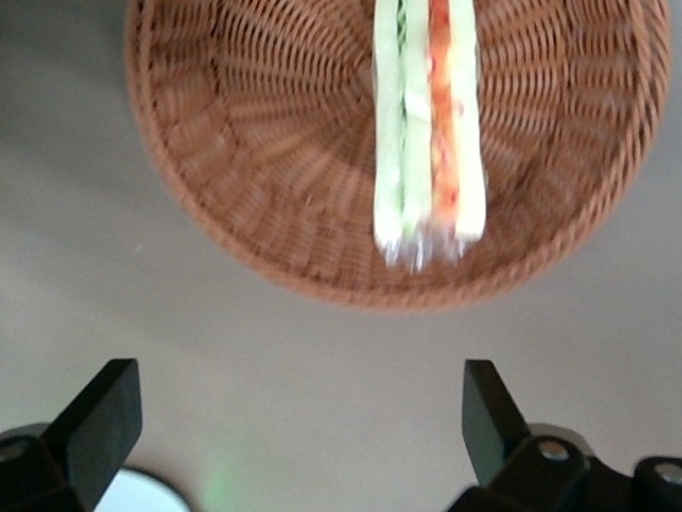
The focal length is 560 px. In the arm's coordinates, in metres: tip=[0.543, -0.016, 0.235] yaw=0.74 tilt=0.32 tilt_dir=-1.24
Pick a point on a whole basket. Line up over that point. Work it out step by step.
Whole basket: pixel (249, 29)
Spot straight below the gripper: (371, 119)
Error right in the image ≈ -0.075 m
Error up in the image ≈ 0.055 m
Image right, in the arm's axes = (cos(yaw), sin(yaw)) = (cos(0.74), sin(0.74)) = (0.738, 0.674)
Image up, in the arm's axes = (-sin(yaw), cos(yaw)) = (-0.674, 0.738)
Move = error right * image right + error up * image up = -0.075 * (0.738, 0.674) + 0.055 * (-0.674, 0.738) = (-0.092, -0.010) m
Goal = tip + move = (0.543, -0.016) + (-0.092, -0.010) = (0.451, -0.026) m
Length of the move = sqrt((-0.092)^2 + (-0.010)^2) = 0.093 m
Lined up before moving (within 0.02 m)? 0.093 >= 0.02, so no
